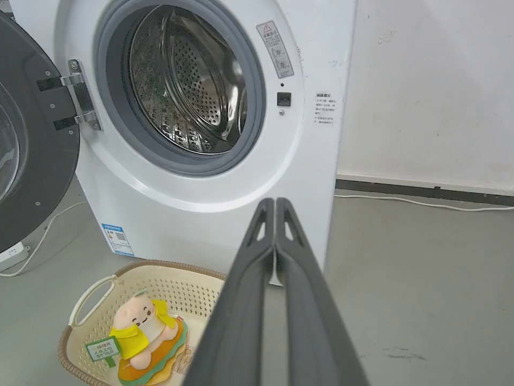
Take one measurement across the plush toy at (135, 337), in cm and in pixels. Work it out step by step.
Real size ≈ 13.4 cm
Opposite edges: (112, 325), (174, 359)
Size in the image = √((174 − 112)² + (359 − 325)²) = 71 px
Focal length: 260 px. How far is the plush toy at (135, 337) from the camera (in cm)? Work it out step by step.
Distance from the camera = focal length × real size / size in the image = 260 × 13.4 / 71 = 49.1 cm
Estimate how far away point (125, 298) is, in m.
0.556
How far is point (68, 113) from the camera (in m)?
0.492
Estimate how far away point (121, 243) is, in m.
0.721
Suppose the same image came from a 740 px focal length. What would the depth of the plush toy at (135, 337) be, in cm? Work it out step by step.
Distance from the camera = focal length × real size / size in the image = 740 × 13.4 / 71 = 139.7 cm
